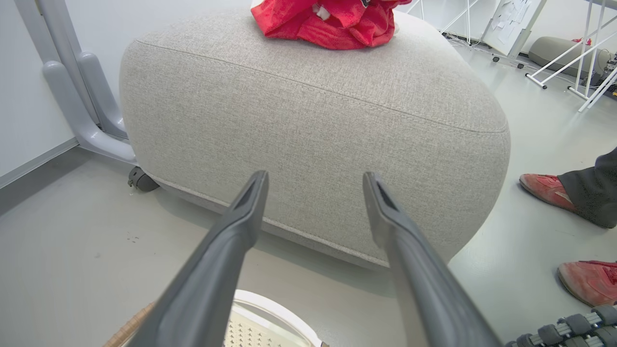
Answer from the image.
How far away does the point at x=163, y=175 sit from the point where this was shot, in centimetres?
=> ~36.8 cm
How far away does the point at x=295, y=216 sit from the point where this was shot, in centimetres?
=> ~32.0 cm
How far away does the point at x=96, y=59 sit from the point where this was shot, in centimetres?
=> ~46.2 cm
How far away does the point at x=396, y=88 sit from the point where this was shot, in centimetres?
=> ~25.1 cm
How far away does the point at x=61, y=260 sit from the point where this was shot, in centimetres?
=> ~35.6 cm
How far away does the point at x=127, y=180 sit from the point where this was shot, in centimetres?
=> ~50.2 cm
